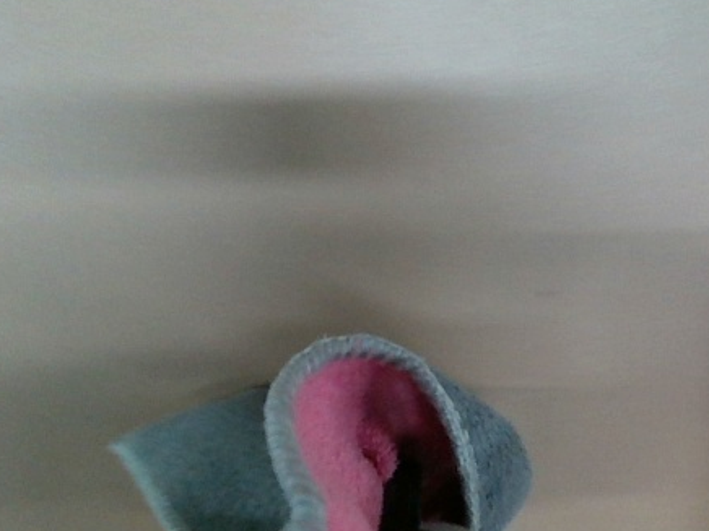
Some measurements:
Tell which is farther away: the cloth seen at (x=340, y=465) or the surface at (x=543, y=223).
A. the surface at (x=543, y=223)
B. the cloth seen at (x=340, y=465)
Answer: A
Could you figure out which of the surface at (x=708, y=168) and the surface at (x=96, y=426) is farther away?
A. the surface at (x=708, y=168)
B. the surface at (x=96, y=426)
Answer: B
Is the surface at (x=417, y=13) or is the surface at (x=672, y=445) the farther one from the camera?
A. the surface at (x=672, y=445)
B. the surface at (x=417, y=13)
Answer: A
What is the depth value of the surface at (x=412, y=341)?
A. 26.1 cm
B. 7.3 cm
C. 13.8 cm
Answer: A
10 cm — is the surface at (x=215, y=21) closer than that to the camera?
A. No
B. Yes
Answer: A
how far between the cloth seen at (x=340, y=465) and the surface at (x=215, y=21)
A. 145.6 cm
B. 71.5 cm
C. 35.1 cm
D. 17.3 cm
Answer: D
The surface at (x=672, y=445) and the surface at (x=412, y=341): distance?
A. 12.4 cm
B. 25.8 cm
Answer: A
What's the 3D distance the surface at (x=96, y=426) to the surface at (x=417, y=13)?
A. 21.7 cm
B. 4.4 cm
C. 12.8 cm
D. 7.5 cm
Answer: A
